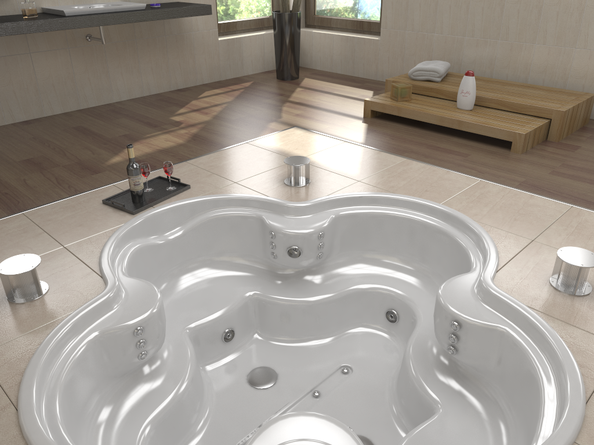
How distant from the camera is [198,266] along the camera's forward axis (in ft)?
9.15

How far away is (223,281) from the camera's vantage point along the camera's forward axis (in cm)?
275

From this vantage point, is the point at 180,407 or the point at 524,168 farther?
the point at 524,168

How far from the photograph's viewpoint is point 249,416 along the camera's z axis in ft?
7.42

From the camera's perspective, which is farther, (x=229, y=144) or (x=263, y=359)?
(x=229, y=144)

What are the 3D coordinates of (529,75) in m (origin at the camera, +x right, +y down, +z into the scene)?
(1.91, -1.20, 4.21)

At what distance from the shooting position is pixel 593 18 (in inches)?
148

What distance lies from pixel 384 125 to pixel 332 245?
4.96 ft

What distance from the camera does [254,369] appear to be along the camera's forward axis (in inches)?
98.6

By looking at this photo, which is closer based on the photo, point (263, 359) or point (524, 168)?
point (263, 359)

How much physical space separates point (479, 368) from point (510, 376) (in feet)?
0.45

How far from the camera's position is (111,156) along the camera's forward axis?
132 inches

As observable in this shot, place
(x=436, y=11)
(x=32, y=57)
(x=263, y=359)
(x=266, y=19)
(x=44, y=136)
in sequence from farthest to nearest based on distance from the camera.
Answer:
1. (x=266, y=19)
2. (x=436, y=11)
3. (x=32, y=57)
4. (x=44, y=136)
5. (x=263, y=359)

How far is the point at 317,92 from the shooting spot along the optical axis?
4.84 metres

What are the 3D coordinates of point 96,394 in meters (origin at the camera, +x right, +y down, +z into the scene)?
(-0.74, 0.64, 1.91)

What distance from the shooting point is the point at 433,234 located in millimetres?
2609

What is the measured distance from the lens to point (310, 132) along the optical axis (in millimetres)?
3763

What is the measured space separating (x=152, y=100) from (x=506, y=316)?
12.2 feet

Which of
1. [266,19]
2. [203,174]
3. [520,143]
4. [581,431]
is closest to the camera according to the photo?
[581,431]

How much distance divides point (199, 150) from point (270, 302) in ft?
4.27

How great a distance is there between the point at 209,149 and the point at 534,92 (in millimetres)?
2444

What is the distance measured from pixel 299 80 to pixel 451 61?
5.00 ft

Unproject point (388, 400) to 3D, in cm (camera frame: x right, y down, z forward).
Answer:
(41, 81, 233)
